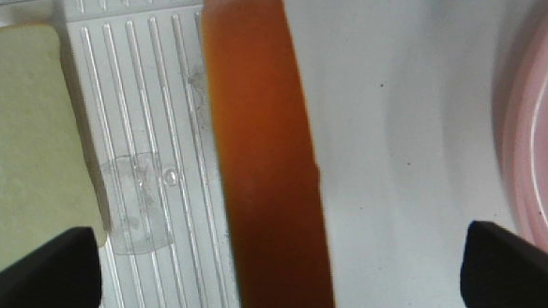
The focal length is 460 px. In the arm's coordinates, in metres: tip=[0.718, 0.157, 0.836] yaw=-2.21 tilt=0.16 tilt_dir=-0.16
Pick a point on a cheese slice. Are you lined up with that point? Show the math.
Cheese slice: pixel (37, 186)
Going straight down, the gripper lands at: (280, 257)
Gap right in the picture ≈ -0.102 m
Gap up in the picture ≈ -0.006 m (as if seen from straight overhead; perspective puts the point's pixel above the landing spot)
Picture right, in the arm's axes = (cos(yaw), sin(yaw)) = (cos(-2.21), sin(-2.21)) = (-0.597, -0.803)
Picture up, in the arm's axes = (-sin(yaw), cos(yaw)) = (0.803, -0.597)
Move = gap right × picture right + gap up × picture up = -0.102 × (-0.597, -0.803) + (-0.006) × (0.803, -0.597) = (0.056, 0.085) m
Target = tip + move = (0.718, 0.157) + (0.056, 0.085) = (0.774, 0.242) m
Length of the move = √(0.056² + 0.085²) = 0.102 m
Lined up (within 0.02 m)? 0.102 ≥ 0.02, so no
